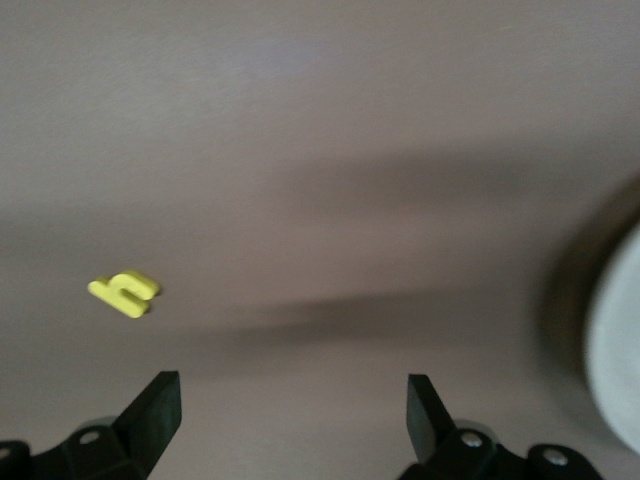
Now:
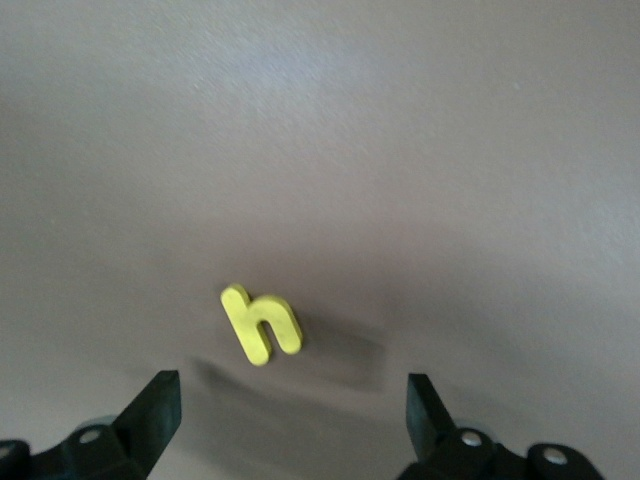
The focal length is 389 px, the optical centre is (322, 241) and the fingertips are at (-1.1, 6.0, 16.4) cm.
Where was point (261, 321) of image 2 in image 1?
[121, 290]
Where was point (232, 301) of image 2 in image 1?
[96, 287]
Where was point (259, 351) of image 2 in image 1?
[133, 309]
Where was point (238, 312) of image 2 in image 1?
[105, 292]
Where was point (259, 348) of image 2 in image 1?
[132, 307]
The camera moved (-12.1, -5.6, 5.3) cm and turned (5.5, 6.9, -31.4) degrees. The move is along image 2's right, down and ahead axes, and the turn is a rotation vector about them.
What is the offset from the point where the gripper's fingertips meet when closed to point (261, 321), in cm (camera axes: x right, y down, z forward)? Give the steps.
In image 1: (121, 290)
Lens distortion: small
With the camera's turn undone = (121, 290) rotated by (-5.5, -6.9, 31.4) degrees = (53, 197)
Parallax in x = 53 - 261 = -208 px
Pixels from centre = 53 - 322 = -269 px
Depth = (focal length * move right - pixels from centre * move ahead) / parallax = (389 * (-12.1) - (-269) * 5.3) / (-208) = (-4706.9 - (-1425.7)) / (-208) = -3281.2 / (-208) = 15.8 cm
Right of the camera = (x - centre x) * depth / focal length = (261 - 322) * 15.8 / 389 = -2.5 cm
Down from the camera = (y - centre y) * depth / focal length = (321 - 241) * 15.8 / 389 = 3.2 cm
Offset = (right, down, depth) - fingertips = (-2.5, 3.2, 15.8) - (-1.1, 6.0, 16.4) = (-1.4, -2.8, -0.6) cm
Would closing now pinch that exact spot? no
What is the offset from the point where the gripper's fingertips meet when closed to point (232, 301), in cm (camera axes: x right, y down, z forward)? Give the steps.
In image 1: (96, 287)
Lens distortion: small
With the camera's turn undone = (96, 287) rotated by (-5.5, -6.9, 31.4) degrees = (30, 180)
Parallax in x = 30 - 232 = -202 px
Pixels from centre = 30 - 322 = -292 px
Depth = (focal length * move right - pixels from centre * move ahead) / parallax = (389 * (-12.1) - (-292) * 5.3) / (-202) = (-4706.9 - (-1547.6)) / (-202) = -3159.3 / (-202) = 15.6 cm
Right of the camera = (x - centre x) * depth / focal length = (232 - 322) * 15.6 / 389 = -3.6 cm
Down from the camera = (y - centre y) * depth / focal length = (301 - 241) * 15.6 / 389 = 2.4 cm
Offset = (right, down, depth) - fingertips = (-3.6, 2.4, 15.6) - (-1.1, 6.0, 16.4) = (-2.5, -3.6, -0.8) cm
Would closing now pinch that exact spot? no
